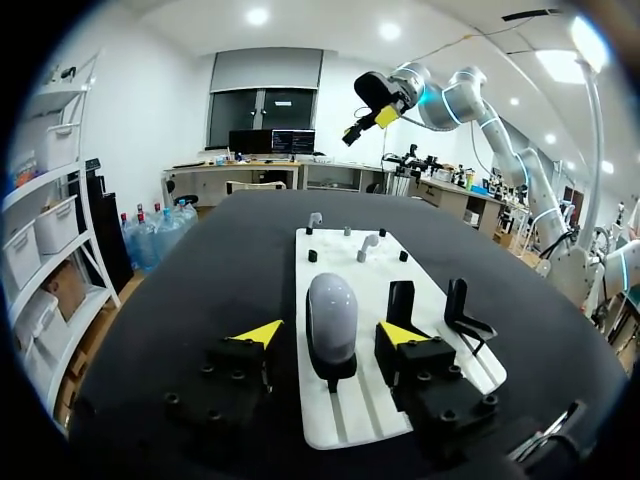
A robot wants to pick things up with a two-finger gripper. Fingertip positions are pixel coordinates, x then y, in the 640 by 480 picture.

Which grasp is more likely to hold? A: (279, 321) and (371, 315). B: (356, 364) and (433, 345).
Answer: A

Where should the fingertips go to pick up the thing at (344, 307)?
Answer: [[291, 337], [367, 330]]

